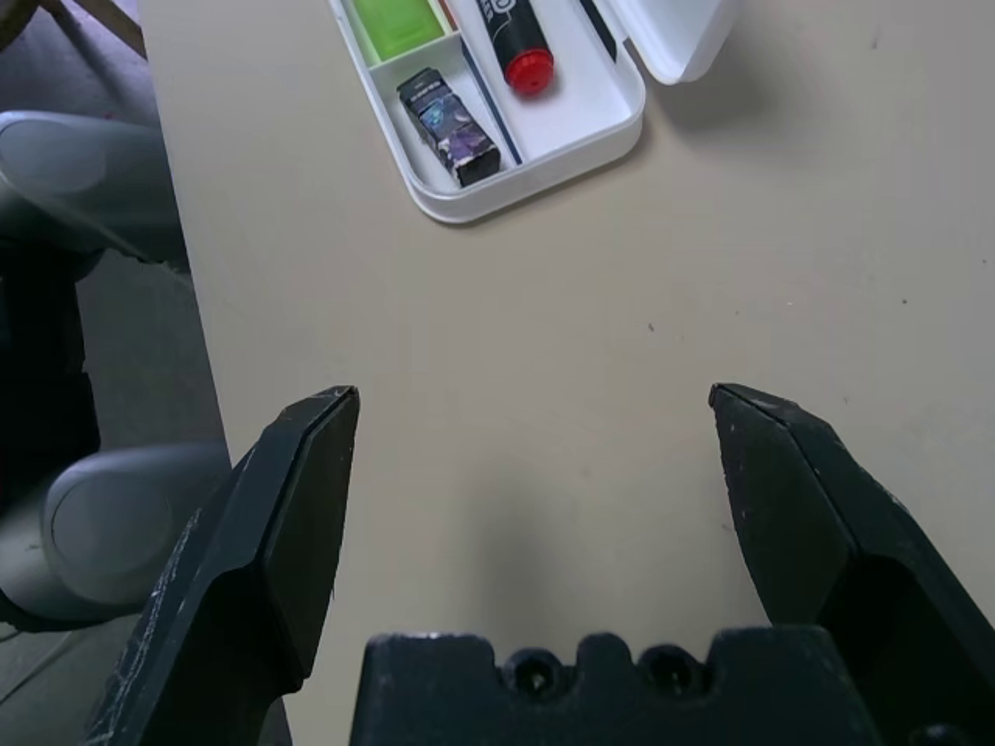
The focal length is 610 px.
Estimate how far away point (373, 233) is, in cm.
21.3
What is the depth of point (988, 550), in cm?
16.8
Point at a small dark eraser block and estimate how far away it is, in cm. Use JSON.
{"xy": [453, 123], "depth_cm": 20.9}
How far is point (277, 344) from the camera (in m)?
0.206
